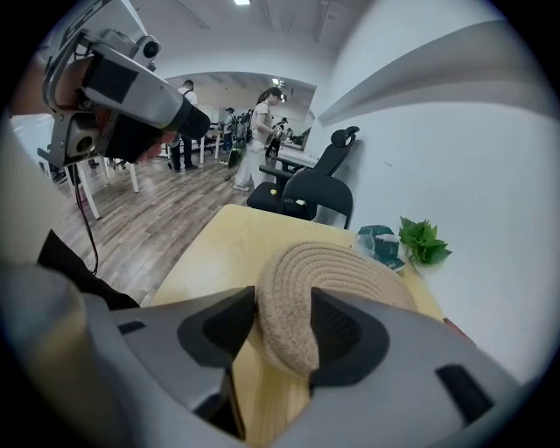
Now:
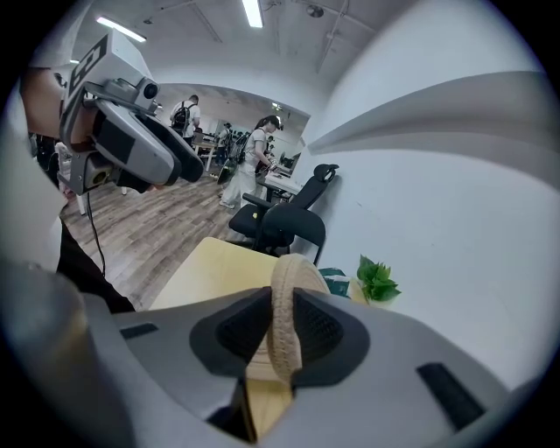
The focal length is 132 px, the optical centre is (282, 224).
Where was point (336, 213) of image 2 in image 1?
[362, 179]
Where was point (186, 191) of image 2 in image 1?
[198, 179]
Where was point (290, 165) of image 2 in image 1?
[301, 142]
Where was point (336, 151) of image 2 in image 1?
[350, 117]
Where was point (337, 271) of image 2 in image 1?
[386, 229]
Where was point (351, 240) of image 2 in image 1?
[384, 203]
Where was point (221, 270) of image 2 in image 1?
[249, 237]
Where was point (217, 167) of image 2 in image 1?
[226, 154]
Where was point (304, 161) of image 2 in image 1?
[316, 134]
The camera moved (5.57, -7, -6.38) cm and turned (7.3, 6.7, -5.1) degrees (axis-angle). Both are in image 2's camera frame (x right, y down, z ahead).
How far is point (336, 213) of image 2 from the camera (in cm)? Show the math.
Same point in image 1: (362, 179)
Lens distortion: too large to triangulate
Estimated depth ~ 89.0 cm
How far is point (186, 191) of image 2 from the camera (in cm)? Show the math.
Same point in image 1: (198, 179)
Lens distortion: too large to triangulate
Estimated depth ~ 200.8 cm
